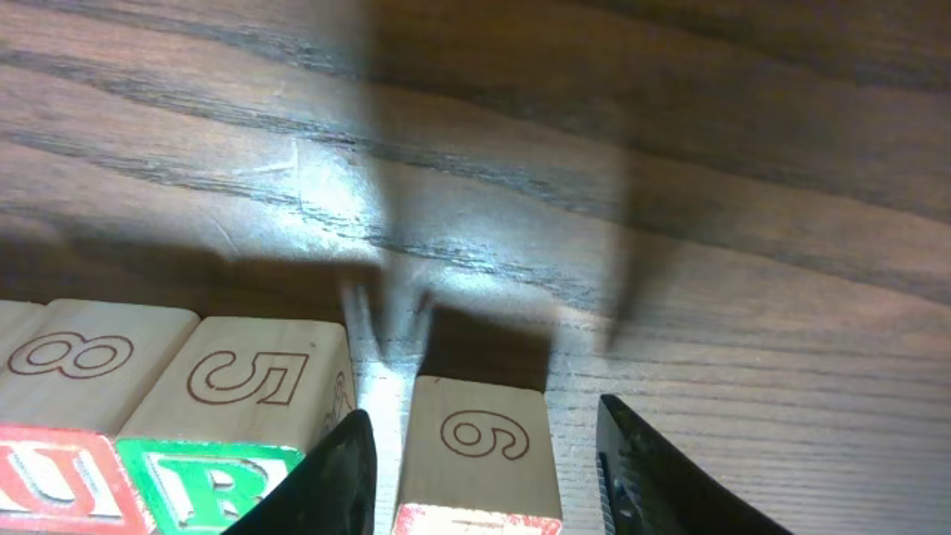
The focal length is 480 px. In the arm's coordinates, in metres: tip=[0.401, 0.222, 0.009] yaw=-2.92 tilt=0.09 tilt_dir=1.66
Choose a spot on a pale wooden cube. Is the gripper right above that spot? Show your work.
Pale wooden cube: at (477, 476)
Going straight down, the gripper lands at: (469, 442)
Offset right in the image ≈ 0.001 m
Offset up in the image ≈ 0.001 m
Image right, in the arm's axes = (cos(yaw), sin(yaw)) = (cos(-2.92), sin(-2.92)) = (-0.976, -0.220)
Image up, in the arm's axes = (-sin(yaw), cos(yaw)) = (0.220, -0.976)
Move = offset right × image right + offset up × image up = 0.001 × (-0.976, -0.220) + 0.001 × (0.220, -0.976) = (-0.001, -0.001) m
Goal = tip + move = (0.401, 0.222) + (-0.001, -0.001) = (0.400, 0.221) m
Length of the move = √((-0.001)² + (-0.001)²) = 0.001 m
Lined up (within 0.02 m)? 0.001 < 0.02, so yes
